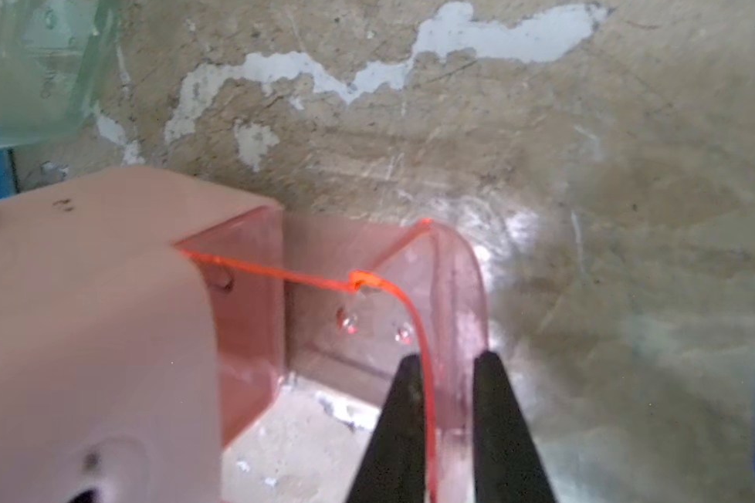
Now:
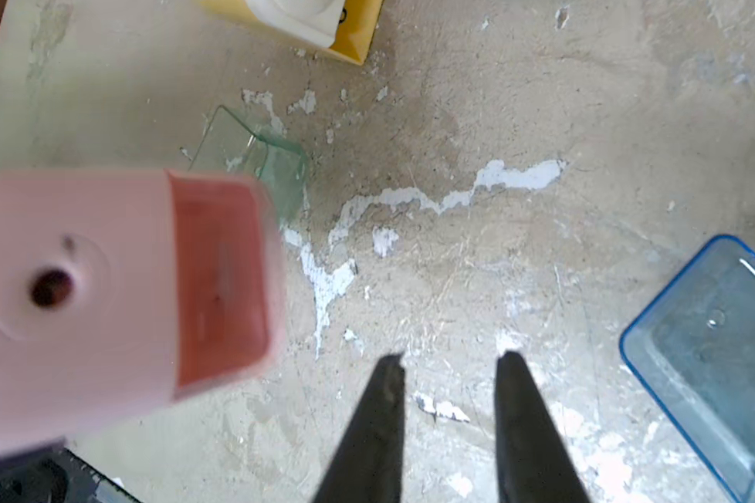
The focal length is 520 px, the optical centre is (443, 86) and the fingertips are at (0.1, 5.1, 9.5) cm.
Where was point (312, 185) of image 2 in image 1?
[130, 44]
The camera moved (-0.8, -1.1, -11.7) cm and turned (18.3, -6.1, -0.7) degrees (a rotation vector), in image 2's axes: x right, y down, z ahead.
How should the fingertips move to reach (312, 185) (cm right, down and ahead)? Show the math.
In image 1: (130, 44)
Lens distortion: small
Corrected for the turn = (130, 44) rotated by (-18.3, 6.1, 0.7) degrees = (195, 207)
Disparity in x = 195 - 312 = -117 px
Pixels from centre = 195 - 443 = -248 px
Depth = (focal length * move right - pixels from centre * move ahead) / disparity = (520 * (-0.8) - (-248) * (-11.7)) / (-117) = (-416 - 2901.6) / (-117) = -3317.6 / (-117) = 28.4 cm
Right of the camera ≈ -7.2 cm
Down from the camera ≈ 5.1 cm
From the fingertips = (right, down, depth) - fingertips = (-7.2, 5.1, 28.4) - (0.1, 5.1, 9.5) = (-7.3, 0.0, 18.9) cm
Is that point where the fingertips would close? no
